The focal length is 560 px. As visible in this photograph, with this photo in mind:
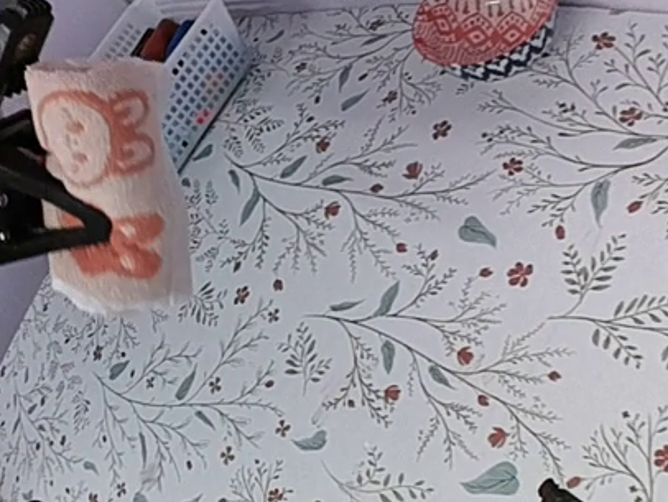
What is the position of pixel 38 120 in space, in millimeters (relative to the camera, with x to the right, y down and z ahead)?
(-138, -62, 233)

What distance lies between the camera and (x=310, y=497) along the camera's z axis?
347mm

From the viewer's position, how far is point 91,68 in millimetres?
223

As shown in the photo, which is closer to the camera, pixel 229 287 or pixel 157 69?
pixel 157 69

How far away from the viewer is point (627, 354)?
276 millimetres

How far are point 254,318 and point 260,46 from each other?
0.36m

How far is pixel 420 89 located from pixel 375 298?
0.19 metres

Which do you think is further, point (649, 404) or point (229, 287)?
point (229, 287)

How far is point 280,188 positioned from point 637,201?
1.000 feet

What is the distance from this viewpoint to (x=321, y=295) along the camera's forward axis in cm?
42.0

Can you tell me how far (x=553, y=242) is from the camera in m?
0.33

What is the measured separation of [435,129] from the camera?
42.7cm

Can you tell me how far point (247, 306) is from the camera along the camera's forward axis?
1.507ft

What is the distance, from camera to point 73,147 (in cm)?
23.3

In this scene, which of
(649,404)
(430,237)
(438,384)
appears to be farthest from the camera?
(430,237)

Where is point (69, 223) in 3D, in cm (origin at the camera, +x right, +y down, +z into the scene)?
(-13.1, -1.4, 25.8)

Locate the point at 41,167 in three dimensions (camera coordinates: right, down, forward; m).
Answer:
(-0.147, -0.043, 0.256)

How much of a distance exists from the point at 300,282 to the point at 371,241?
6.6 cm

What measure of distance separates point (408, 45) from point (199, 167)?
0.26 m

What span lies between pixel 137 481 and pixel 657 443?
403mm

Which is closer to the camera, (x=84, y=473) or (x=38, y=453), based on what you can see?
(x=84, y=473)

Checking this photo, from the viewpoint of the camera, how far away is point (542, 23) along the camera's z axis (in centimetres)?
34.1

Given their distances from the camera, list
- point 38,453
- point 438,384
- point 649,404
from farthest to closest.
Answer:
point 38,453, point 438,384, point 649,404
